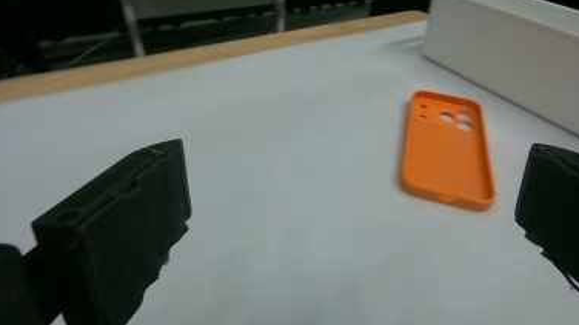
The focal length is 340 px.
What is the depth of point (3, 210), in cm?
22.5
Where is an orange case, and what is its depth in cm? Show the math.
Position in the image: (447, 167)
Endpoints: (406, 145), (488, 155)
Size in pixels = √((488 - 406)² + (155 - 145)²) = 83 px
Actual size ≈ 7.6 cm
Depth = focal length × actual size / size in pixels = 340 × 7.6 / 83 = 31.1 cm
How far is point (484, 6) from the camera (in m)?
0.380
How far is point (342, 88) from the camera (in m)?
0.393
